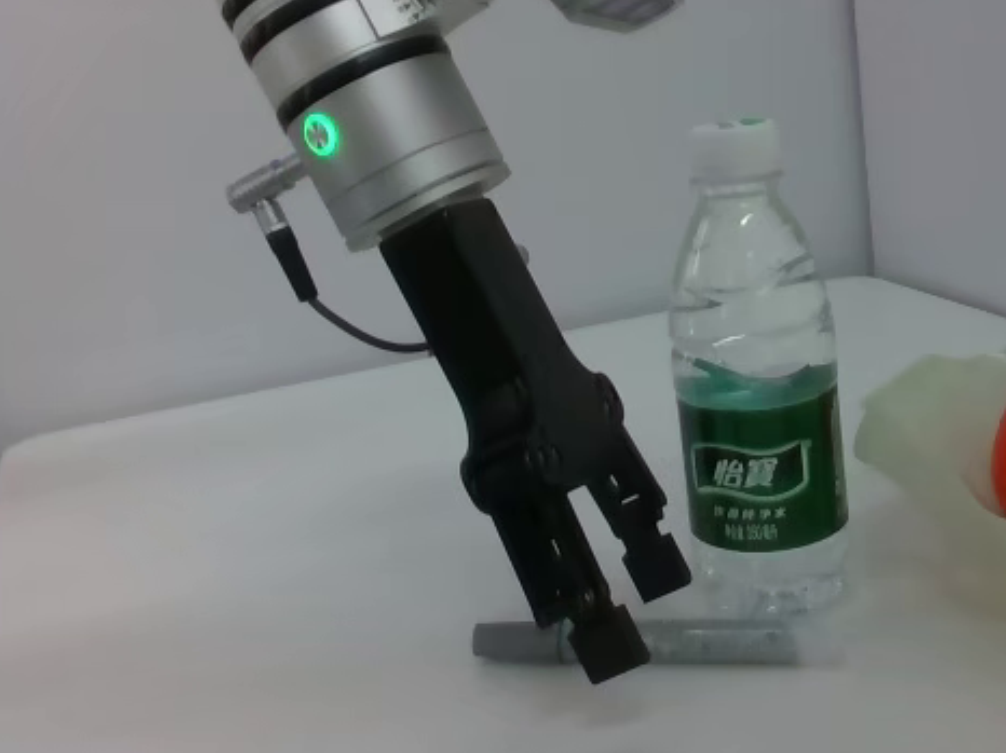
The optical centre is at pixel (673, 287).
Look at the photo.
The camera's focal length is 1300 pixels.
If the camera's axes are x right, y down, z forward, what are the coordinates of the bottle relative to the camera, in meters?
0.027, 0.014, 0.448
